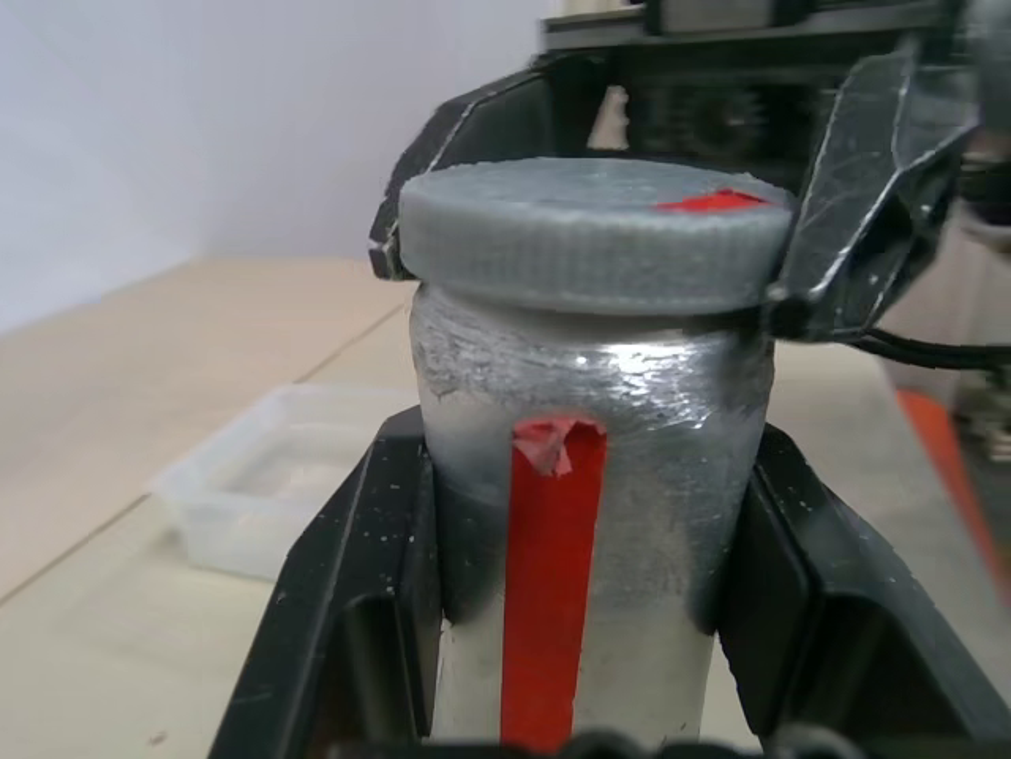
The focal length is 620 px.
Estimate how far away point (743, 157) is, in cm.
11.8
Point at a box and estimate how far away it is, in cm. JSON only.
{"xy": [285, 490], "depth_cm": 28.8}
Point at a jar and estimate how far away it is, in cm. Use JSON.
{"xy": [599, 443], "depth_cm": 6.1}
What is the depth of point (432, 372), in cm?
6.9
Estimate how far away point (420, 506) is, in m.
0.07
